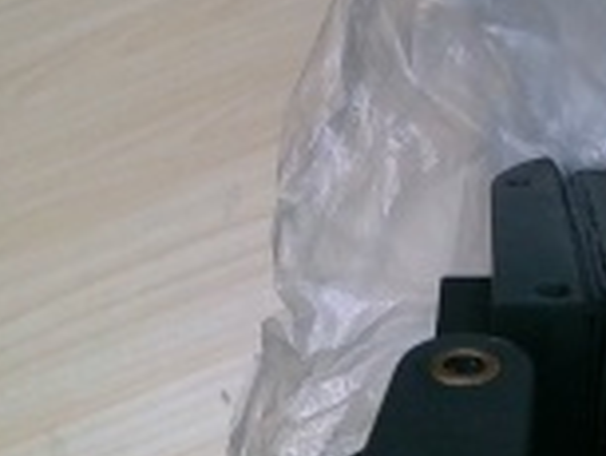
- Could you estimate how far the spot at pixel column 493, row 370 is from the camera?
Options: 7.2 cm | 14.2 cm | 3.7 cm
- 7.2 cm
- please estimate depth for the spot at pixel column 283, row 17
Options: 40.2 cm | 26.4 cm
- 40.2 cm
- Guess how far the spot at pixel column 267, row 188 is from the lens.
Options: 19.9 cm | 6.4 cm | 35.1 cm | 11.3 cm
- 35.1 cm
